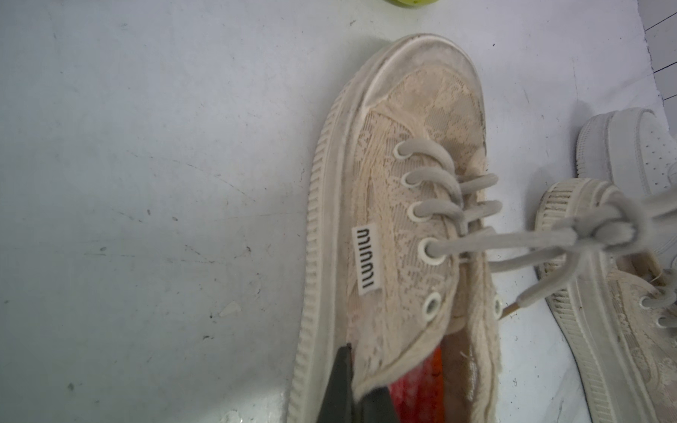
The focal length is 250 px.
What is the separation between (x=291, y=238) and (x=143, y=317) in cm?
6.9

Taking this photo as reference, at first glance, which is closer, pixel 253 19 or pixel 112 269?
pixel 112 269

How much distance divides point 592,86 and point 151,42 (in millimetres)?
462

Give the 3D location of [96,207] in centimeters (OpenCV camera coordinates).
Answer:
(-9.9, -0.1, 10.9)

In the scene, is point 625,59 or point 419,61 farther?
point 625,59

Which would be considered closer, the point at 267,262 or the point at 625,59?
the point at 267,262

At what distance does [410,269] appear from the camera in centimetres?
7.7

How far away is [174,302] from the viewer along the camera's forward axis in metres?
0.114

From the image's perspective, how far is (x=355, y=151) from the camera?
0.108 metres

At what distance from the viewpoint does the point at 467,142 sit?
0.409ft

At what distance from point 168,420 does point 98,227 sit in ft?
0.262

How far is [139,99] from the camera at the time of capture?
0.395 feet

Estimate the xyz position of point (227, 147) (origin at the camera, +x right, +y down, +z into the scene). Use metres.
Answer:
(-0.055, -0.030, 0.131)

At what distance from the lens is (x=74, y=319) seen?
101 millimetres

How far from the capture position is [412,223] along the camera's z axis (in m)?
0.085

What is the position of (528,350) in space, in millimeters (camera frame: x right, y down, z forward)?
(152, 104, 193)

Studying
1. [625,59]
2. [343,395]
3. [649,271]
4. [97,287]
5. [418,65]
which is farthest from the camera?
[625,59]

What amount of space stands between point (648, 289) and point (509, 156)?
0.131 meters

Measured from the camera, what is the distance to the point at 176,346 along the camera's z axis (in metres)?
0.112

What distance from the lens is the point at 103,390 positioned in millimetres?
101

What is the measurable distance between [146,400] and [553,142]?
1.194 ft

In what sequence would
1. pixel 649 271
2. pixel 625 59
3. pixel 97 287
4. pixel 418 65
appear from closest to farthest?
1. pixel 97 287
2. pixel 418 65
3. pixel 649 271
4. pixel 625 59
